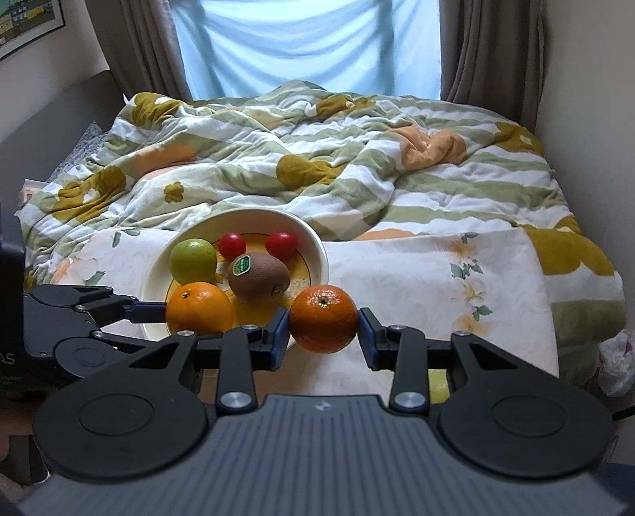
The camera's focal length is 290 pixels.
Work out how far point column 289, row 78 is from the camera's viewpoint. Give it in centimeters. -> Approximately 129.8 centimeters.
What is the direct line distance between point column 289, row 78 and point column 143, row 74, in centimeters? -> Approximately 77.0 centimeters.
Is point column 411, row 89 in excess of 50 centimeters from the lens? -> Yes.
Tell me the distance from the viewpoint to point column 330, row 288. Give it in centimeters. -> Approximately 13.7 centimeters.
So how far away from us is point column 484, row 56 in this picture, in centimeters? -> Approximately 88.0 centimeters.
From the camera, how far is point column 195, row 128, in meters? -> Approximately 0.823 meters.
